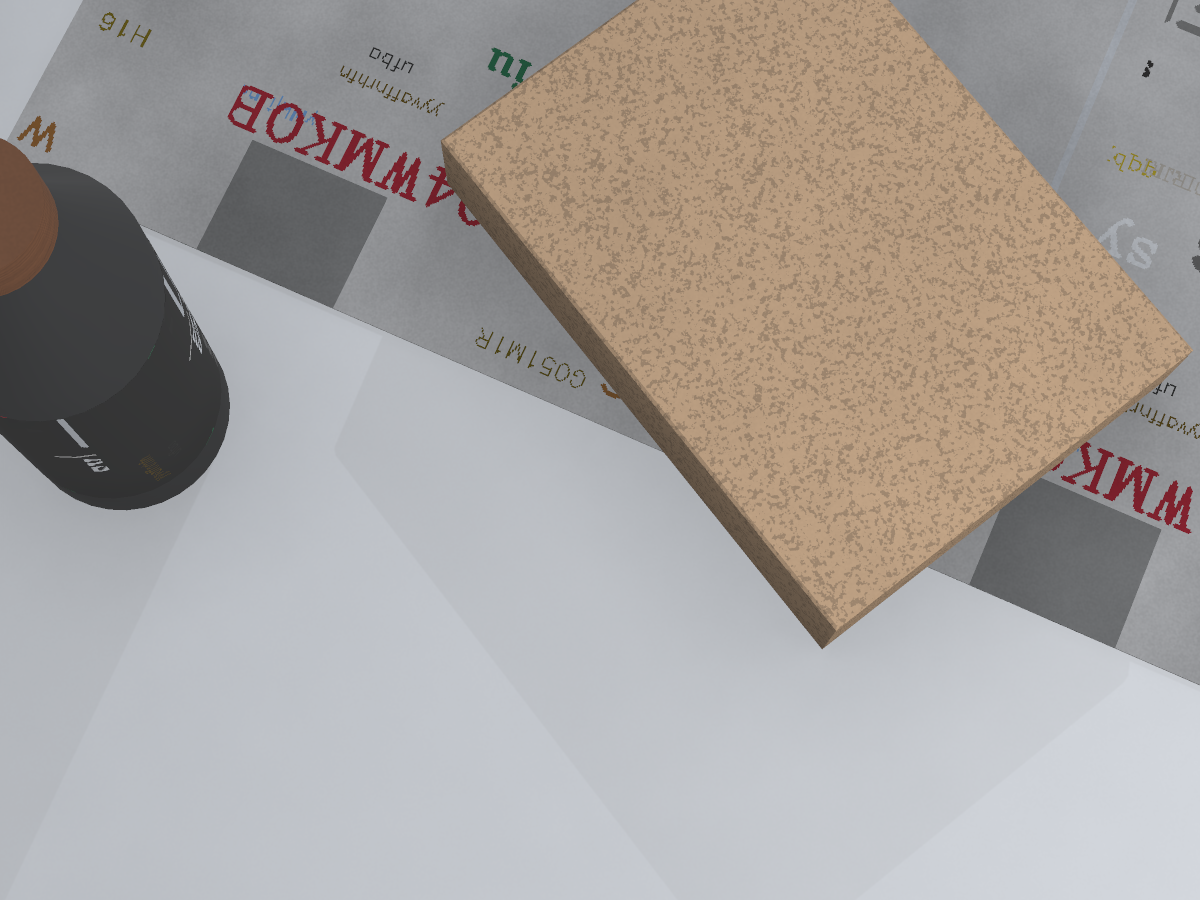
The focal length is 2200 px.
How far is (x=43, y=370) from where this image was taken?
0.458 metres

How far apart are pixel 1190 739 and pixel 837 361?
0.436 ft

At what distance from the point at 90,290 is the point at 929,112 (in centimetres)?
22.6

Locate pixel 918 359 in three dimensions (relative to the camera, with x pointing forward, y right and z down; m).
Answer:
(0.548, 0.079, -0.023)

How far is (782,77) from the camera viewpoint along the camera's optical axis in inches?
22.26

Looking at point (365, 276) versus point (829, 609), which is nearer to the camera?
point (829, 609)

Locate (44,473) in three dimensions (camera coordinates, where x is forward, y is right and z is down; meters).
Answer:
(0.549, -0.139, 0.006)

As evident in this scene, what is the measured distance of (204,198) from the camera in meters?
0.591

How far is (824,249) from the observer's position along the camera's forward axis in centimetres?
55.5

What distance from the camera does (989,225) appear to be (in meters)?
0.557

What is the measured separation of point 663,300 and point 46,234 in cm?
17.4

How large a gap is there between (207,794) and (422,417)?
4.38 inches

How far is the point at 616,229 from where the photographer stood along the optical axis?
0.555 metres

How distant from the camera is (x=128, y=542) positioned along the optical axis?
22.41 inches

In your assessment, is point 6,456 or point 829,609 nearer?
point 829,609

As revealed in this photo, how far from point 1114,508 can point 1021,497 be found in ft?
0.080

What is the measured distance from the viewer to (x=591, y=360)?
0.578 m

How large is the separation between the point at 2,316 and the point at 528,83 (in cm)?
17.2

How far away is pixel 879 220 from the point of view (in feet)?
1.826

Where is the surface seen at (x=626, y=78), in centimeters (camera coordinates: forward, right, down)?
(56.5, 0.7, -9.5)
